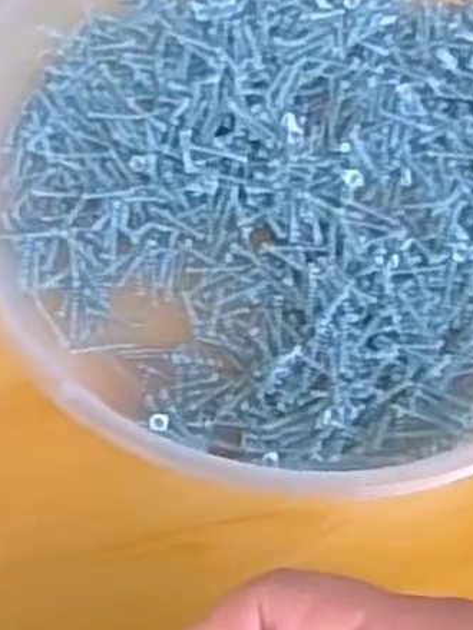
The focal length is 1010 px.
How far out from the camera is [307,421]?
31.1 cm

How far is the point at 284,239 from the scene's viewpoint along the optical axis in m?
0.34

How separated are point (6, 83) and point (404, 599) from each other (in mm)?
248

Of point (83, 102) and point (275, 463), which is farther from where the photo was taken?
point (83, 102)

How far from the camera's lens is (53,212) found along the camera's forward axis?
1.171 feet

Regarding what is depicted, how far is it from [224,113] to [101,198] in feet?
0.17

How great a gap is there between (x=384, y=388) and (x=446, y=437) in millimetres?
25

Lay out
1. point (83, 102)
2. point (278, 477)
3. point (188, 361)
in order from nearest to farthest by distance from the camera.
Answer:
point (278, 477)
point (188, 361)
point (83, 102)

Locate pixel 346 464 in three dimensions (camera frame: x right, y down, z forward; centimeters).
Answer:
(3.3, 4.5, 30.2)

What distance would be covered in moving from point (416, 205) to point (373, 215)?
0.054ft

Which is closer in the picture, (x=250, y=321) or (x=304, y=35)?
(x=250, y=321)

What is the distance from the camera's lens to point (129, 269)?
1.132 ft

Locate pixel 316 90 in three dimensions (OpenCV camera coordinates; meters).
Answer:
(0.029, -0.079, 0.376)

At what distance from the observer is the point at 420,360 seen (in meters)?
0.33

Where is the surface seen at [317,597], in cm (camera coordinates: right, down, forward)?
(1.7, 5.8, 20.2)

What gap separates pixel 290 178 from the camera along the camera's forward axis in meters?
0.35

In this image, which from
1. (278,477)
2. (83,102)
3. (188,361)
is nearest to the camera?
(278,477)

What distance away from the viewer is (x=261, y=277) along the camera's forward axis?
1.119ft

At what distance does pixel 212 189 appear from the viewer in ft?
1.15

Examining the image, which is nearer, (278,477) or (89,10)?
(278,477)

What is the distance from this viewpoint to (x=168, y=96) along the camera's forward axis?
0.37 meters

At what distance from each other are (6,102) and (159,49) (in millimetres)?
59

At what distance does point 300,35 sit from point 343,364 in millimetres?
130
